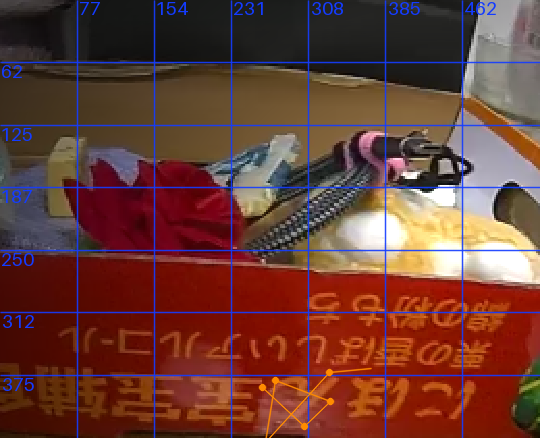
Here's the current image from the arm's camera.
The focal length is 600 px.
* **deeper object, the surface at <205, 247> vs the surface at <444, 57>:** The surface at <444, 57>
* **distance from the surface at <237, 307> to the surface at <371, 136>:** 97 mm
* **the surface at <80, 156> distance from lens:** 209 mm
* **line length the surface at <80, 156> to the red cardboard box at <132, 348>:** 87 mm
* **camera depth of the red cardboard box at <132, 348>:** 151 mm
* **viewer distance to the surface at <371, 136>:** 215 mm
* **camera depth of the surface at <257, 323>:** 151 mm
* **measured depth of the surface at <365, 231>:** 213 mm
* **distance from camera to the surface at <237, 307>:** 148 mm
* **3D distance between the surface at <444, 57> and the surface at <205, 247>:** 297 mm
